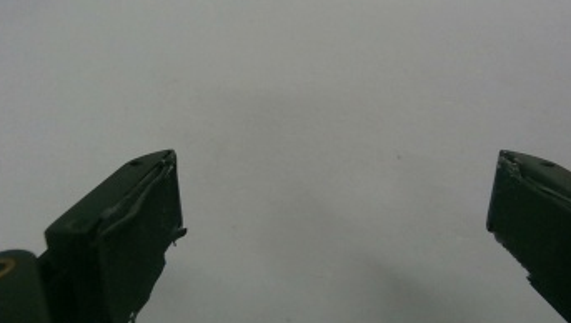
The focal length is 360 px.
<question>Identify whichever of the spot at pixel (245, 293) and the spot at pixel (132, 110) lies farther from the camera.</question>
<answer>The spot at pixel (132, 110) is more distant.</answer>
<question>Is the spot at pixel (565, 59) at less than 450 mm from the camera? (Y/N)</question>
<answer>Y</answer>
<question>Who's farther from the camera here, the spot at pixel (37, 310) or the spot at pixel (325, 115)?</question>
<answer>The spot at pixel (325, 115) is further.</answer>
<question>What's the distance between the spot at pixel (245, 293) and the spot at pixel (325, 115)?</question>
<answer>~83 mm</answer>
